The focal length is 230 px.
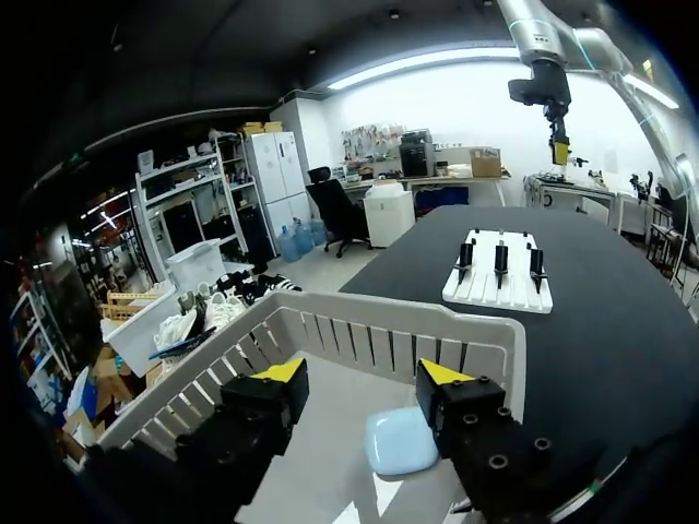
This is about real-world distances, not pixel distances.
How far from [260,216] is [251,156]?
0.914 meters

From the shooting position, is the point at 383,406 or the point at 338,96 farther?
the point at 338,96

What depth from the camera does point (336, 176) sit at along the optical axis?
145.42 inches

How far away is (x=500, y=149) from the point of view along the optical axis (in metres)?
2.314

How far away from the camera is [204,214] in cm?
258.5

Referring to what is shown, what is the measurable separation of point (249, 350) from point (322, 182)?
2340 millimetres

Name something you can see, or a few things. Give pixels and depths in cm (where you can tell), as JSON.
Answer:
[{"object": "box", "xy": [459, 337], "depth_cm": 15.4}, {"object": "pale blue earbud case", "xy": [401, 440]}]

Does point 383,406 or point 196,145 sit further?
point 196,145

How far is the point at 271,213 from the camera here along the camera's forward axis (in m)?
3.018

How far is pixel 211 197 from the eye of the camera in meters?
2.629

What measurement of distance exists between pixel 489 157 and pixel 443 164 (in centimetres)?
72.7

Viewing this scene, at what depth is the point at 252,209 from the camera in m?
2.907

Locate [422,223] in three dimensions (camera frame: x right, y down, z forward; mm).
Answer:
(171, -157, 674)

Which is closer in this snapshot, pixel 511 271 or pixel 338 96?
pixel 511 271

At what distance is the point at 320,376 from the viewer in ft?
0.737

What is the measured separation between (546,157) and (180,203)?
4.614 m

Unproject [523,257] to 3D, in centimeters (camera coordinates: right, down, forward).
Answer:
(29.0, -3.3, 35.0)

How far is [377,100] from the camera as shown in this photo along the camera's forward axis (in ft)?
9.431
